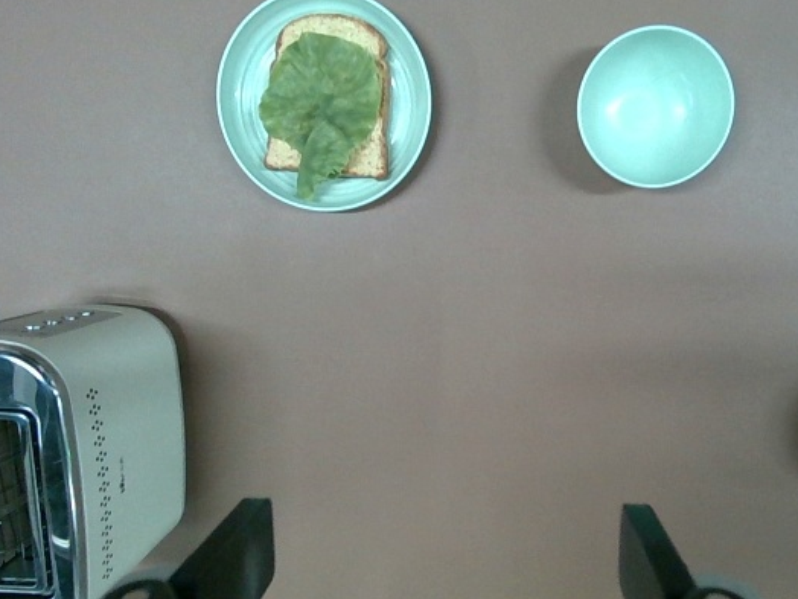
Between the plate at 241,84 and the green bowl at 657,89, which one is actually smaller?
the green bowl

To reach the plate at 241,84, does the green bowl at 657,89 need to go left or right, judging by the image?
left

